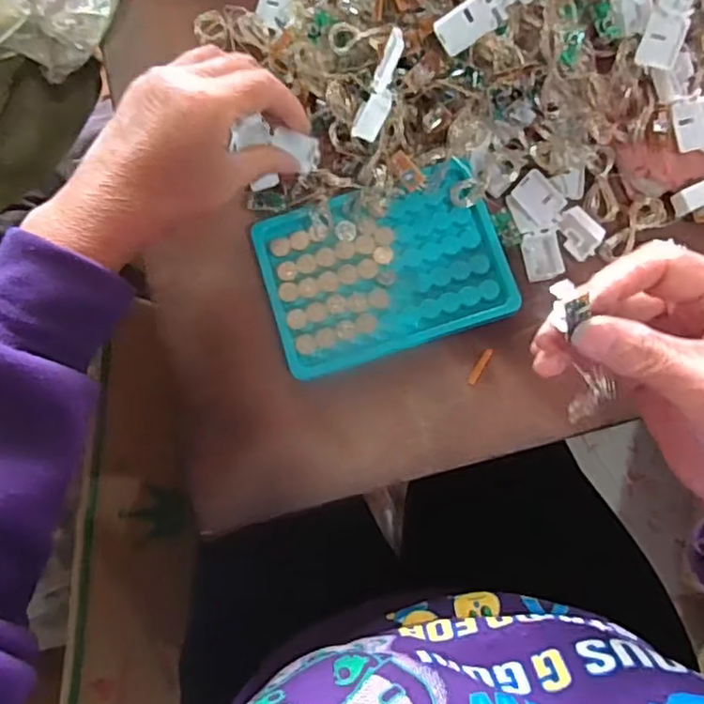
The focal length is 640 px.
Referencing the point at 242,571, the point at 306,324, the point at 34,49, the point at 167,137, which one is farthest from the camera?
the point at 242,571

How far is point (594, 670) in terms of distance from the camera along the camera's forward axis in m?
0.270

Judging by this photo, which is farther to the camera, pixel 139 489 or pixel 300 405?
pixel 139 489

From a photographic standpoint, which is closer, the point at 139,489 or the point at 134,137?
the point at 134,137

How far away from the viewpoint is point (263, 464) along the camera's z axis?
1.154ft

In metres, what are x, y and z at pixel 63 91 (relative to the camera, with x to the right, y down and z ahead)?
(-0.219, -0.198, 0.484)

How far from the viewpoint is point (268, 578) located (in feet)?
1.835

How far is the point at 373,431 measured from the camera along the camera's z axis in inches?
13.80

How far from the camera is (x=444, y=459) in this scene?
0.347 meters

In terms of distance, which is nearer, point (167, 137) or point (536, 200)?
point (167, 137)

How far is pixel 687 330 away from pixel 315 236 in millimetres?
196

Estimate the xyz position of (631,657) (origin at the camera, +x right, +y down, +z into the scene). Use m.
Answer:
(0.118, 0.129, 0.269)

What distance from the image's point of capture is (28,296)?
0.279 metres

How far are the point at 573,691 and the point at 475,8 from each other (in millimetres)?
314

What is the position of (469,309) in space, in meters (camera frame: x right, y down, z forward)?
(0.065, -0.024, 0.351)

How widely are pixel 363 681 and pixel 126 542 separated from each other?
0.398 metres

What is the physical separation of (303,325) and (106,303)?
10.3 centimetres

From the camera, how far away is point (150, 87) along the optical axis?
0.300 m

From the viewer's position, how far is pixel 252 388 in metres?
0.357

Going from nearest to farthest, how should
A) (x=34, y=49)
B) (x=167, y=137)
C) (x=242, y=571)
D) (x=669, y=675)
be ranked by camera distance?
(x=669, y=675)
(x=167, y=137)
(x=34, y=49)
(x=242, y=571)

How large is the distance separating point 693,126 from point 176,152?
0.278 meters

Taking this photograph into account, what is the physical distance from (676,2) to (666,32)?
0.86 inches

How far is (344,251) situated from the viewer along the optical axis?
1.174 feet
